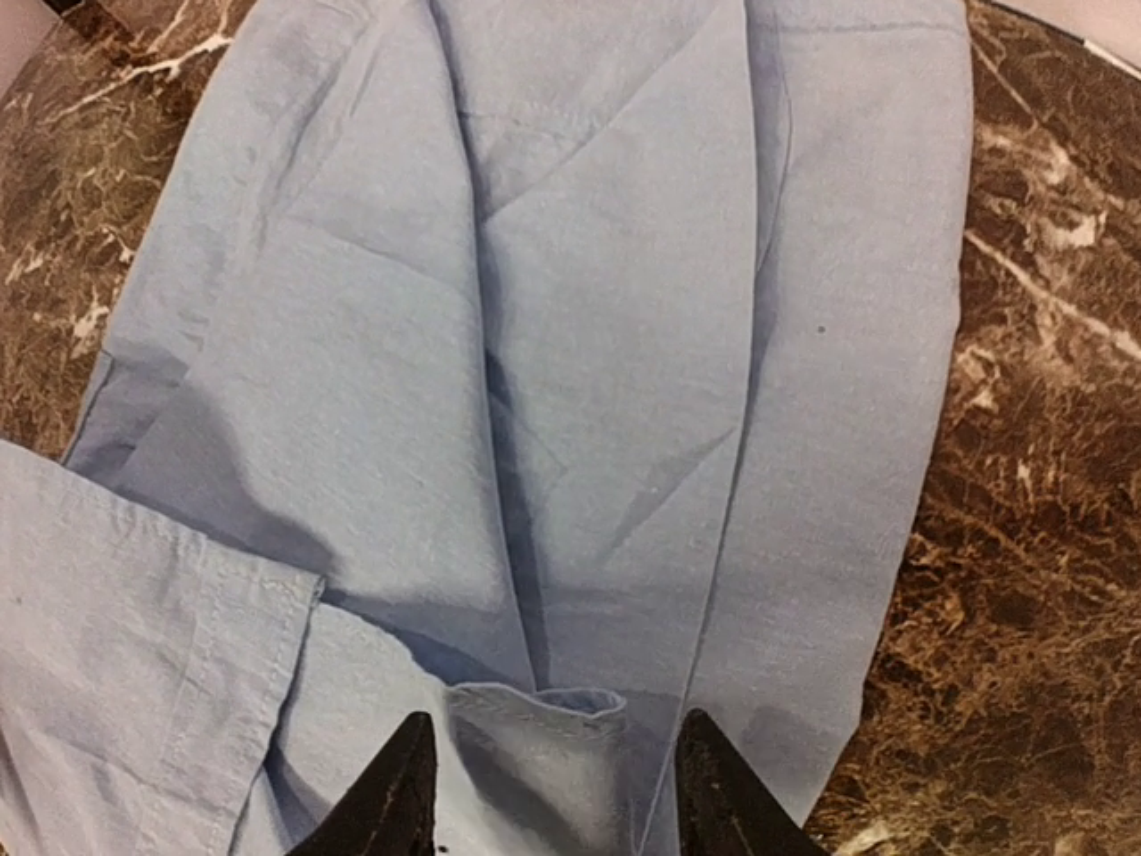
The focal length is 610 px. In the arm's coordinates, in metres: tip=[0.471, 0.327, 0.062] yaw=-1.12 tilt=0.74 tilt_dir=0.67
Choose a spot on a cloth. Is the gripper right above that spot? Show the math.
Cloth: pixel (537, 316)
Where the gripper would land: (568, 726)
Gap right in the image ≈ -0.009 m
Gap up in the image ≈ 0.090 m
Image right, in the arm's axes = (cos(yaw), sin(yaw)) = (cos(-1.12), sin(-1.12)) = (0.436, -0.900)
Image up, in the arm's axes = (-sin(yaw), cos(yaw)) = (0.900, 0.436)
Move = gap right · image right + gap up · image up = -0.009 · (0.436, -0.900) + 0.090 · (0.900, 0.436) = (0.077, 0.047) m
Goal = tip + move = (0.471, 0.327) + (0.077, 0.047) = (0.548, 0.374) m
Length of the move = √(0.077² + 0.047²) = 0.090 m
Lined up (within 0.02 m)? 0.090 ≥ 0.02, so no
